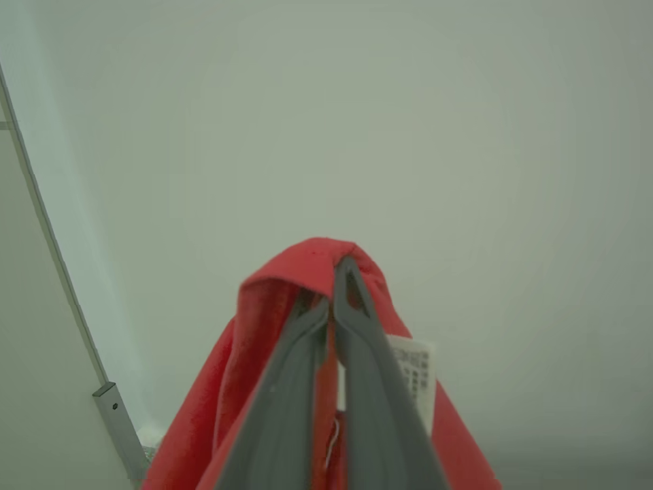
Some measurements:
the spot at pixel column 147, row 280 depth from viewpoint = 0.681 metres
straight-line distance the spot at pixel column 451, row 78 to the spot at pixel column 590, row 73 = 0.157 metres
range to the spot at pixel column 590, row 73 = 0.386 metres
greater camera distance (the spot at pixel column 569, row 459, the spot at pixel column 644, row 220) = the spot at pixel column 569, row 459
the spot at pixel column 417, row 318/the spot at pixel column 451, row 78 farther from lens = the spot at pixel column 417, row 318
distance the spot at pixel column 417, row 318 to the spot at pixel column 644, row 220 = 0.312 metres
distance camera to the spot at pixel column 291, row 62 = 0.495 metres
